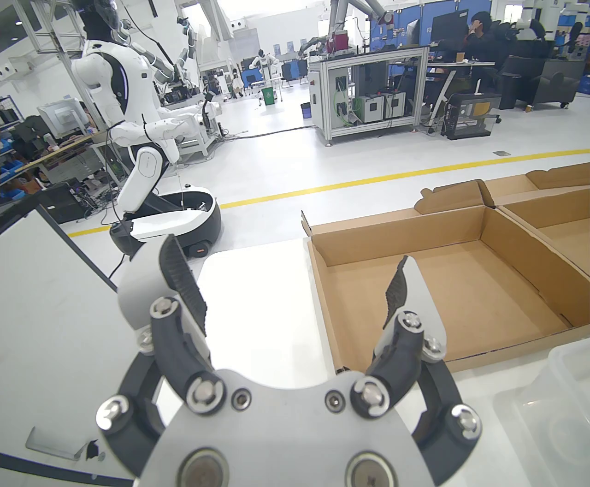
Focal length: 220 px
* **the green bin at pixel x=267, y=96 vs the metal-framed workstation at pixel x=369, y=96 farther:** green bin
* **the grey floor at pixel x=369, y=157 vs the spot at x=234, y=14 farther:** spot at x=234, y=14
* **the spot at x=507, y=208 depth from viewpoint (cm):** 35.8
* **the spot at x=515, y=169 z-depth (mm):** 1777
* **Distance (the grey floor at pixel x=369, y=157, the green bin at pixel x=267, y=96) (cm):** 421.4
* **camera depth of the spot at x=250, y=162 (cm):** 280.4
